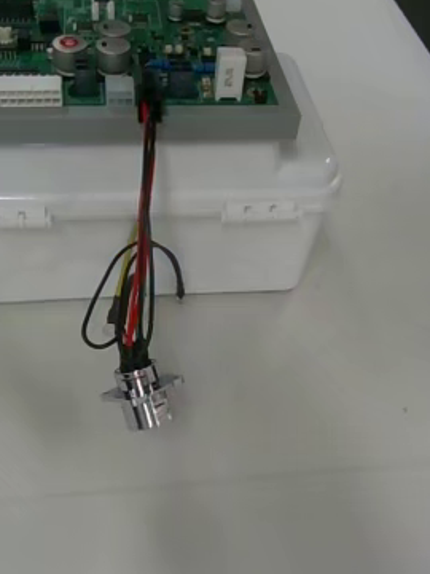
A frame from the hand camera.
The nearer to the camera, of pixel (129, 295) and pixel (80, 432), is pixel (129, 295).
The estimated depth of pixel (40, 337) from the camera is 41.2 cm.
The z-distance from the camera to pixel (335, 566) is 32.9 cm.
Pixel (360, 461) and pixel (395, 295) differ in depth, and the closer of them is pixel (360, 461).
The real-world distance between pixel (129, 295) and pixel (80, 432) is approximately 10.3 cm.
